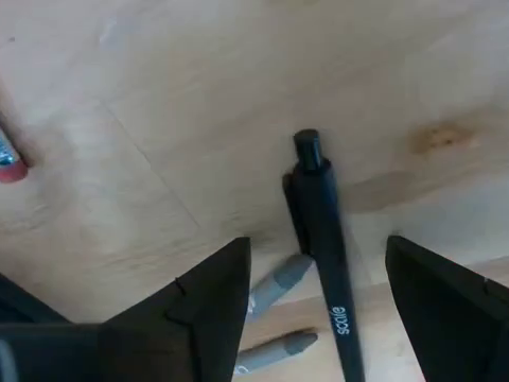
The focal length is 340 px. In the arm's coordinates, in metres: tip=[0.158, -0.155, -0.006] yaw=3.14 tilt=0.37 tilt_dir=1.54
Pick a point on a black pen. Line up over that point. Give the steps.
Black pen: pixel (326, 255)
Going straight down, the gripper lands at: (320, 254)
Gap right in the picture ≈ 0.002 m
Gap up in the picture ≈ 0.002 m
Picture right, in the arm's axes = (cos(yaw), sin(yaw)) = (cos(3.14), sin(3.14)) = (-1.000, 0.002)
Picture up, in the arm's axes = (-sin(yaw), cos(yaw)) = (-0.002, -1.000)
Move = gap right × picture right + gap up × picture up = 0.002 × (-1.000, 0.002) + 0.002 × (-0.002, -1.000) = (-0.002, -0.002) m
New position = tip + move = (0.158, -0.155) + (-0.002, -0.002) = (0.156, -0.157) m
Length of the move = √((-0.002)² + (-0.002)²) = 0.003 m
Lined up before moving (within 0.02 m)? 0.003 < 0.02, so yes
